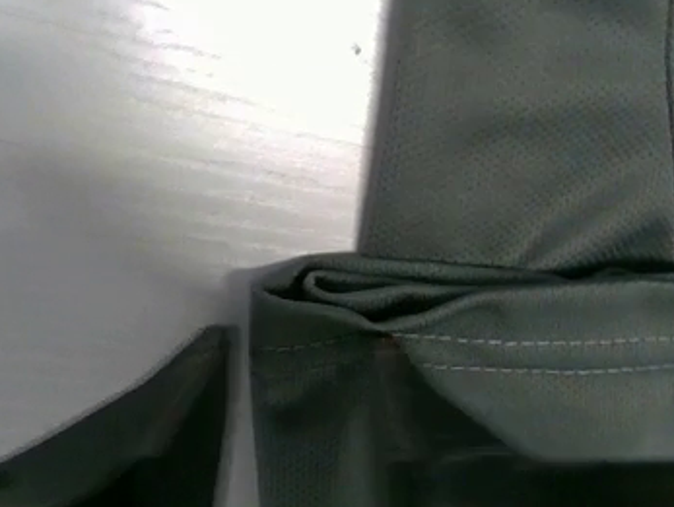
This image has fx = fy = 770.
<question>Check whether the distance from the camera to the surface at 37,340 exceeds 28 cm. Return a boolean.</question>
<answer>false</answer>
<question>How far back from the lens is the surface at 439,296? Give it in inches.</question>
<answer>6.0 in</answer>
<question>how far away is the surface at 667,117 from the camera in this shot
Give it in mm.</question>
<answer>157 mm</answer>
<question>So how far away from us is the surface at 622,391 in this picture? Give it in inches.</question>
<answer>6.8 in</answer>
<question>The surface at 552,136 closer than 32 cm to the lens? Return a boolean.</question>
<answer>true</answer>
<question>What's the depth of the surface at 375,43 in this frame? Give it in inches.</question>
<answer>5.7 in</answer>
